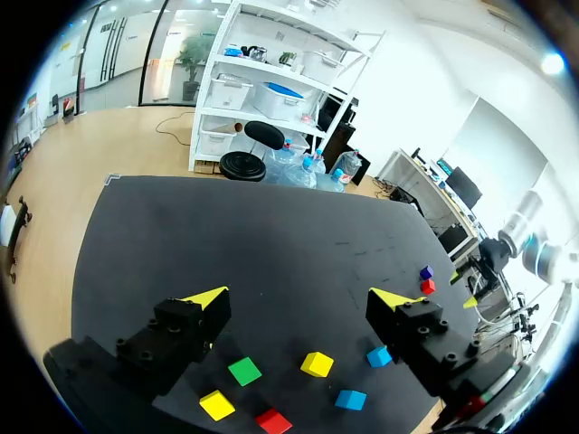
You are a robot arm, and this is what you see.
**Question:** What's the as-the-crow-flies distance from the green cube seen at (243, 371) to the yellow cube seen at (317, 364) in millimeters? Answer in JSON.
**Answer:** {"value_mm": 98}

**Question:** Give me the range from the camera to the yellow cube seen at (317, 364). Measure in millimeters. Answer in JSON.
**Answer:** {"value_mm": 200}

**Question:** Checking: how far is the spot at (374, 219) from the spot at (393, 259) in millimeters? Answer in JSON.
**Answer:** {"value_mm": 146}

**Question:** Report the point-to-point distance between the spot at (397, 245) and the spot at (334, 205). Measure in millimeters. Answer in JSON.
**Answer:** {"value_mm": 239}

**Question:** What depth does the camera see the spot at (256, 95) at in millimeters? Answer in JSON.
**Answer:** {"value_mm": 1309}

